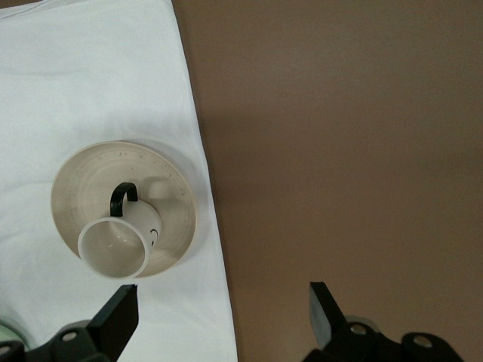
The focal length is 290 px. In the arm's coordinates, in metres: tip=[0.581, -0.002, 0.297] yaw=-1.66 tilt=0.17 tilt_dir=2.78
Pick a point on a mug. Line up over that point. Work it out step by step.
Mug: at (116, 243)
Going straight down, the gripper lands at: (242, 168)
Gap right in the picture ~ -0.210 m
Gap up in the picture ~ -0.125 m
Picture right, in the arm's axes = (cos(yaw), sin(yaw)) = (cos(-1.66), sin(-1.66)) = (-0.089, -0.996)
Picture up, in the arm's axes = (-sin(yaw), cos(yaw)) = (0.996, -0.089)
Move = gap right * picture right + gap up * picture up = -0.210 * (-0.089, -0.996) + (-0.125) * (0.996, -0.089) = (-0.106, 0.220) m
Goal = tip + move = (0.581, -0.002) + (-0.106, 0.220) = (0.475, 0.218) m
Distance to move = sqrt((-0.106)**2 + 0.220**2) = 0.244 m
Lined up before the move (within 0.02 m)? 0.244 >= 0.02, so no
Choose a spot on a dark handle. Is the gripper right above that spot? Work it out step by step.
Dark handle: at (126, 188)
Going straight down, the gripper lands at: (242, 168)
Gap right in the picture ~ -0.161 m
Gap up in the picture ~ -0.016 m
Picture right, in the arm's axes = (cos(yaw), sin(yaw)) = (cos(-1.66), sin(-1.66)) = (-0.089, -0.996)
Picture up, in the arm's axes = (-sin(yaw), cos(yaw)) = (0.996, -0.089)
Move = gap right * picture right + gap up * picture up = -0.161 * (-0.089, -0.996) + (-0.016) * (0.996, -0.089) = (-0.002, 0.162) m
Goal = tip + move = (0.581, -0.002) + (-0.002, 0.162) = (0.579, 0.160) m
Distance to move = sqrt((-0.002)**2 + 0.162**2) = 0.162 m
Lined up (within 0.02 m)? 0.162 >= 0.02, so no
